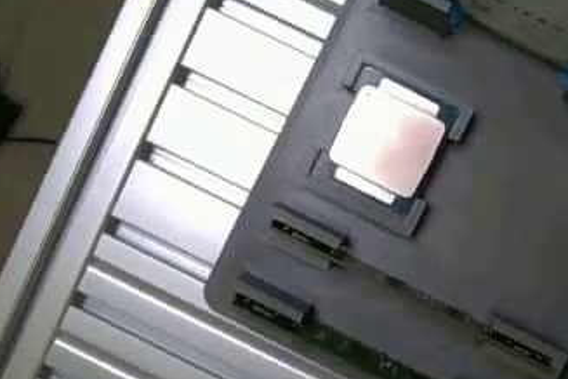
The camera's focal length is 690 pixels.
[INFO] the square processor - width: 4.2cm
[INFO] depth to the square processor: 29.9cm
